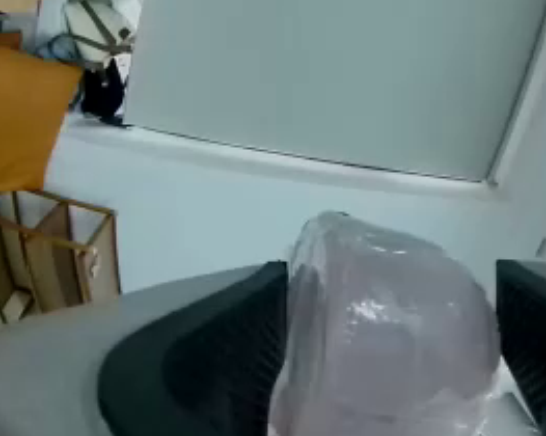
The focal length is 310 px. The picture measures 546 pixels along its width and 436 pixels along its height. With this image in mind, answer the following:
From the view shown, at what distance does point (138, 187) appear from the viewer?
1323 mm

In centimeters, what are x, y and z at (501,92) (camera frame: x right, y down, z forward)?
(120.1, -62.9, 127.8)

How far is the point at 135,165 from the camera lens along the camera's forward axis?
4.186 ft

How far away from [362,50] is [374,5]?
0.218 meters

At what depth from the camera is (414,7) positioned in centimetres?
108.3

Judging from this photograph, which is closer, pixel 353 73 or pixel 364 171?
pixel 353 73

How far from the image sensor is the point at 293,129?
1414 millimetres

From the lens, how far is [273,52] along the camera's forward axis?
4.042 ft

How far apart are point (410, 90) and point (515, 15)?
0.766 meters

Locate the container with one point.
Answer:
(383, 345)

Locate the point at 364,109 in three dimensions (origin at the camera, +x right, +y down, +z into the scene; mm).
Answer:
(401, -494, 1354)

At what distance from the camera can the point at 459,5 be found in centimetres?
105.1

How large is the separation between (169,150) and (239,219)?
395 millimetres

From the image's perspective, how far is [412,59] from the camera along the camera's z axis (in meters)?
1.215

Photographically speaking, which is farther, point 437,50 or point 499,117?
point 499,117

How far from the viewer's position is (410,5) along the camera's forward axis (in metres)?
1.080

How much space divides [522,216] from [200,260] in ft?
5.554
